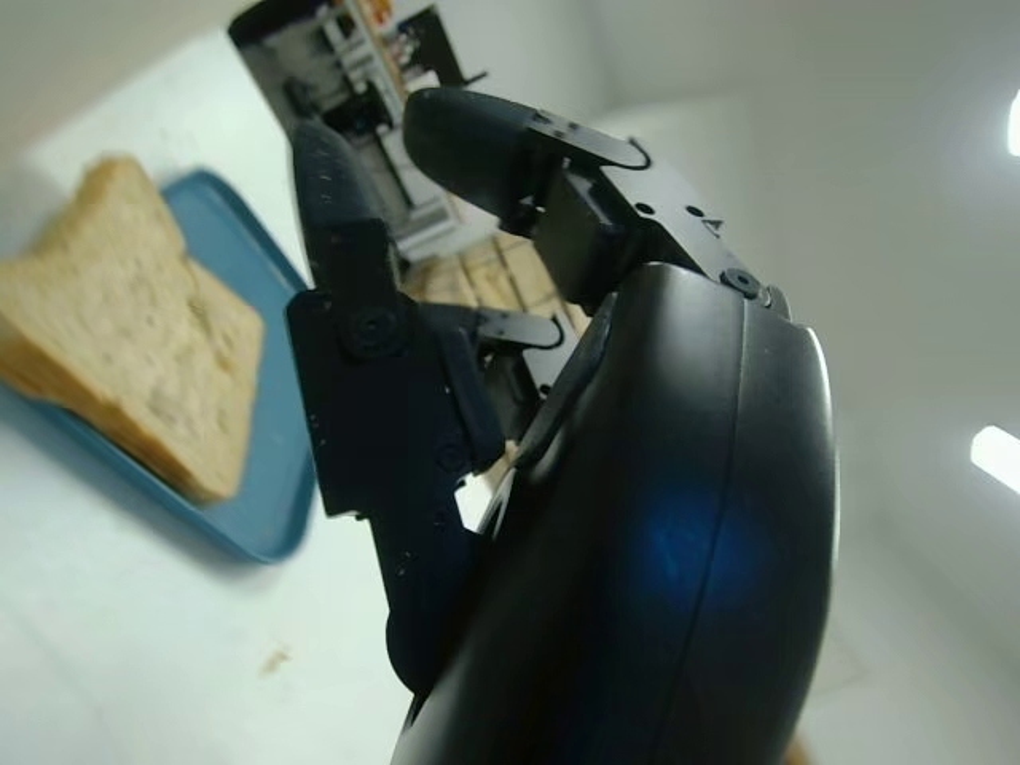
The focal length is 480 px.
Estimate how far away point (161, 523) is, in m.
0.188
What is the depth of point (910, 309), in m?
2.250
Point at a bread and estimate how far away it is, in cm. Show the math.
Position in the image: (121, 333)
Endpoints: (39, 241), (248, 443)
Span in the image = sqrt((248 - 39)^2 + (443 - 241)^2) = 291 px
True span: about 11.2 cm
Depth = focal length * true span / span in the image = 480 * 11.2 / 291 = 18.5 cm
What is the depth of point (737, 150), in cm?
279.1
